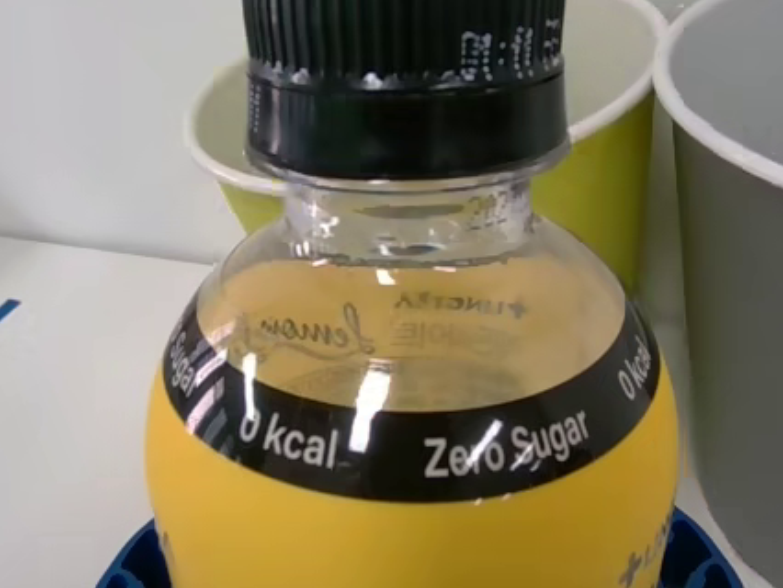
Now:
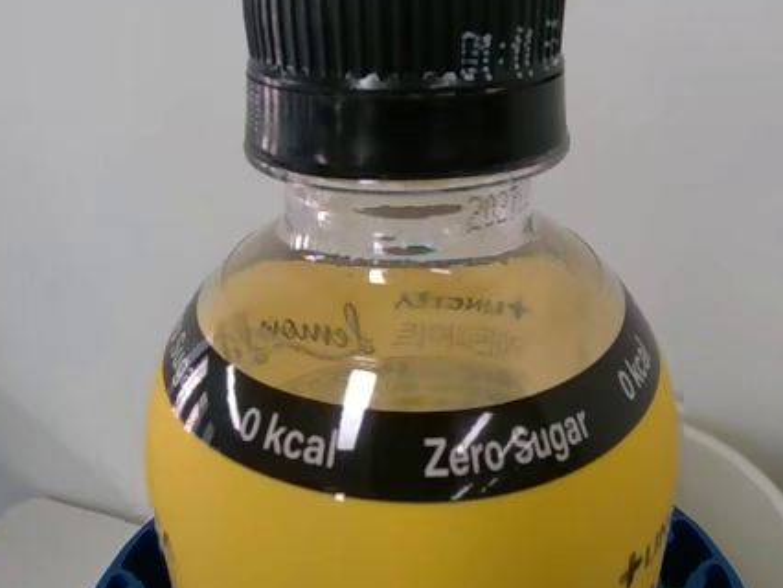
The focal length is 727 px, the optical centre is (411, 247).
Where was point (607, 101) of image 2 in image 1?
out of view
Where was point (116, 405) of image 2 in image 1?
[3, 76]
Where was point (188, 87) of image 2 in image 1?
out of view
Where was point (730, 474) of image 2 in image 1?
[597, 0]
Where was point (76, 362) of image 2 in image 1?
out of view
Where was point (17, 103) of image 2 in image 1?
out of view
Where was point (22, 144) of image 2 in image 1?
out of view
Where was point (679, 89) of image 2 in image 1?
out of view
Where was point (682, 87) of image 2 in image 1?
out of view
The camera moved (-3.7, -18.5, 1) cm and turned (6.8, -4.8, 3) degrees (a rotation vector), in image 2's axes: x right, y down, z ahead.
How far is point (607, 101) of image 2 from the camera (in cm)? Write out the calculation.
In image 1: out of view, so can't triangulate
Estimated depth ≈ 28.4 cm
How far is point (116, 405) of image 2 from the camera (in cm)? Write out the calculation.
In image 1: (3, 76)
Lens distortion: small
With the camera's turn undone = (3, 76) rotated by (-6.8, 4.8, -3) degrees = (81, 189)
Disparity in y = 189 − 405 = -216 px
Pixels from centre = 189 − 247 = -58 px
Depth = (focal length × move down − pixels from centre × move ahead) ÷ disparity = (727 × (-18.5) − (-58) × 1) ÷ (-216) = (-13449.5 − (-58)) ÷ (-216) = -13391.5 ÷ (-216) = 62.0 cm
